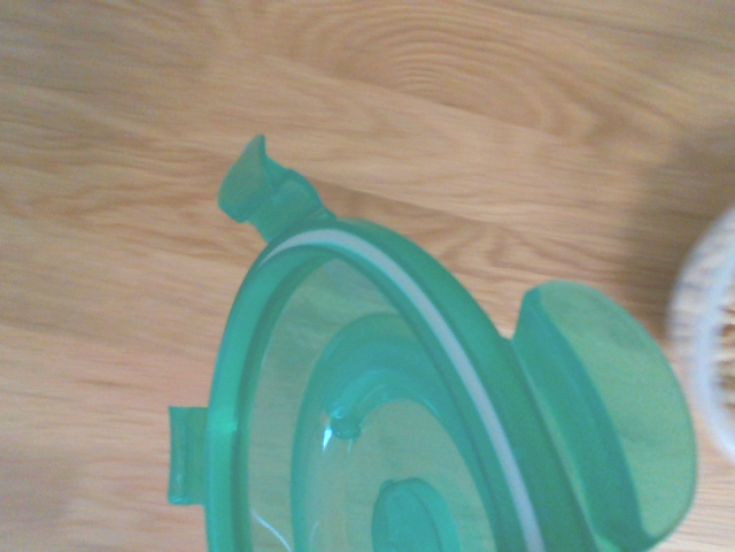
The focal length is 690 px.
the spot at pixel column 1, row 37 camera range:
32.8 centimeters
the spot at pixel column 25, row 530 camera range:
36.1 centimeters
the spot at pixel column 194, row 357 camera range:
35.9 centimeters
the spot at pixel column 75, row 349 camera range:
35.2 centimeters
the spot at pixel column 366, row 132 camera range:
35.2 centimeters
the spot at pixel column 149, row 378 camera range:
35.8 centimeters
